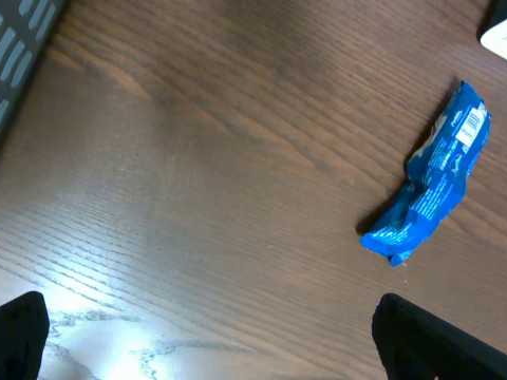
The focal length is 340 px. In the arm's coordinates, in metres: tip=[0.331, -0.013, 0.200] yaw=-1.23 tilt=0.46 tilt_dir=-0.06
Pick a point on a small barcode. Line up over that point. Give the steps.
Small barcode: pixel (470, 130)
Going straight down, the gripper lands at: (160, 222)
Offset right in the image ≈ 0.275 m
Offset up in the image ≈ 0.083 m
Image right, in the arm's axes = (cos(yaw), sin(yaw)) = (cos(-1.23), sin(-1.23)) = (0.334, -0.942)
Image up, in the arm's axes = (-sin(yaw), cos(yaw)) = (0.942, 0.334)
Move = offset right × image right + offset up × image up = 0.275 × (0.334, -0.942) + 0.083 × (0.942, 0.334) = (0.170, -0.231) m
Target = tip + move = (0.331, -0.013) + (0.170, -0.231) = (0.501, -0.244) m
Distance to move = √(0.170² + (-0.231)²) = 0.287 m
Already lined up (within 0.02 m)? 0.287 ≥ 0.02, so no
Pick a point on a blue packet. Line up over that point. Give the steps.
Blue packet: pixel (442, 163)
Going straight down, the gripper lands at: (160, 222)
Offset right in the image ≈ 0.244 m
Offset up in the image ≈ 0.053 m
Image right, in the arm's axes = (cos(yaw), sin(yaw)) = (cos(-1.23), sin(-1.23)) = (0.334, -0.942)
Image up, in the arm's axes = (-sin(yaw), cos(yaw)) = (0.942, 0.334)
Move = offset right × image right + offset up × image up = 0.244 × (0.334, -0.942) + 0.053 × (0.942, 0.334) = (0.131, -0.212) m
Target = tip + move = (0.331, -0.013) + (0.131, -0.212) = (0.462, -0.225) m
Distance to move = √(0.131² + (-0.212)²) = 0.249 m
Already lined up (within 0.02 m)? 0.249 ≥ 0.02, so no
